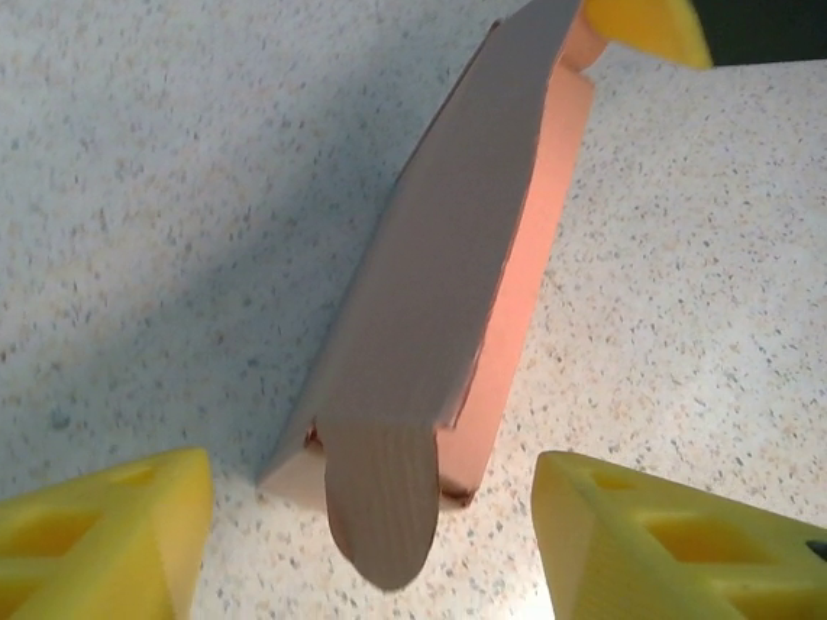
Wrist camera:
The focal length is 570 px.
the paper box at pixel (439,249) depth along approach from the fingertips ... 4.3 centimeters
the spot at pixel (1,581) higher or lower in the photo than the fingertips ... lower
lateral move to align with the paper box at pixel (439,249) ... right: 1.4 centimeters
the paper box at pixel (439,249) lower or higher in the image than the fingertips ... higher
